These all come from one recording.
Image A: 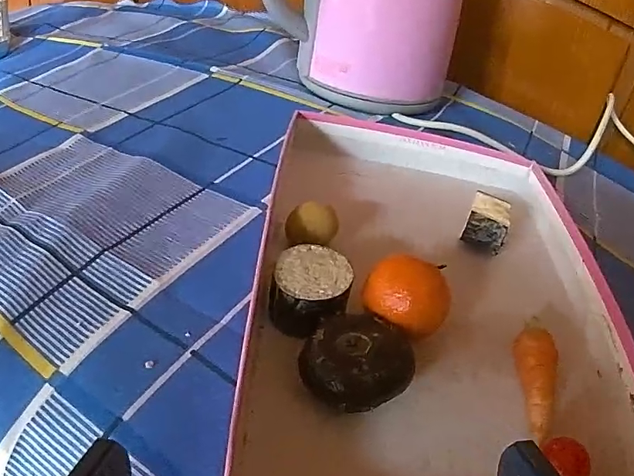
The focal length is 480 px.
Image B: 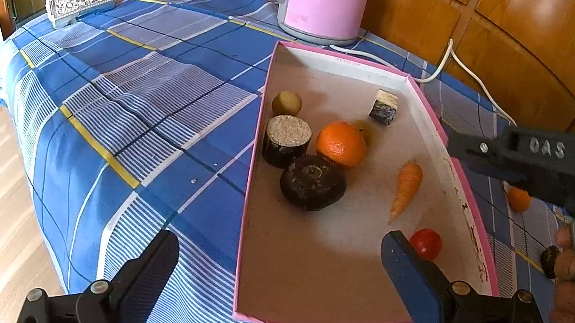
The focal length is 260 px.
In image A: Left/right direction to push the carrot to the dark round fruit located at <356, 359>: left.
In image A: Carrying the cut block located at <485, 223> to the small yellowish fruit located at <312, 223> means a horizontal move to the left in the frame.
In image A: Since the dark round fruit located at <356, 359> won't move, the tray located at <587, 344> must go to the left in the image to meet it.
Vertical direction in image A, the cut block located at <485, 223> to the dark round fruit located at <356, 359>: down.
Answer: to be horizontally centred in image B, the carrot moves left.
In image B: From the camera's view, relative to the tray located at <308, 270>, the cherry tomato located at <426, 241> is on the right.
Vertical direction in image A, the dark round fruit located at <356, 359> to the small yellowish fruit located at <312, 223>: up.
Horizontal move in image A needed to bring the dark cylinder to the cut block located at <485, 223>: right.
